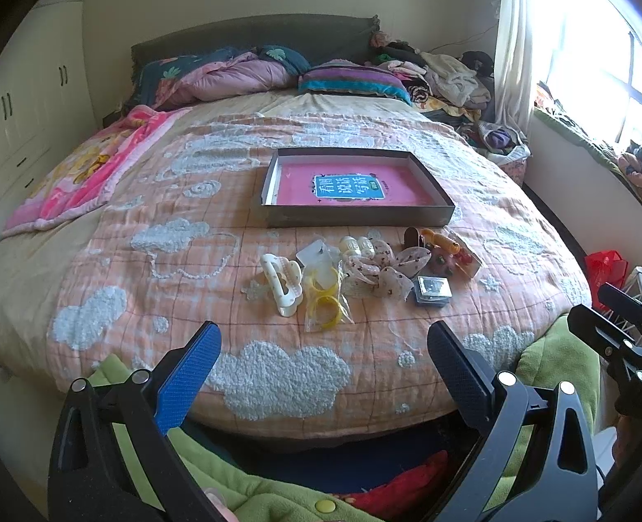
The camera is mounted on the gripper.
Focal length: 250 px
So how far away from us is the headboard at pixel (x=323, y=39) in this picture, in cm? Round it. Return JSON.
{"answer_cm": 146}

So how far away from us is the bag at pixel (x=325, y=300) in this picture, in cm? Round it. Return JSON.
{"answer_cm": 28}

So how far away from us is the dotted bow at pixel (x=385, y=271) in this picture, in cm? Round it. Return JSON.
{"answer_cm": 28}

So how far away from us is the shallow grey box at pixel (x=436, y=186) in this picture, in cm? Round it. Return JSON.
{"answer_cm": 42}

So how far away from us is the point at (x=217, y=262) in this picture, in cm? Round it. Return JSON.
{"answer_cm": 32}

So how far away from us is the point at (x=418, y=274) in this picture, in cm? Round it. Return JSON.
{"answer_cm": 32}

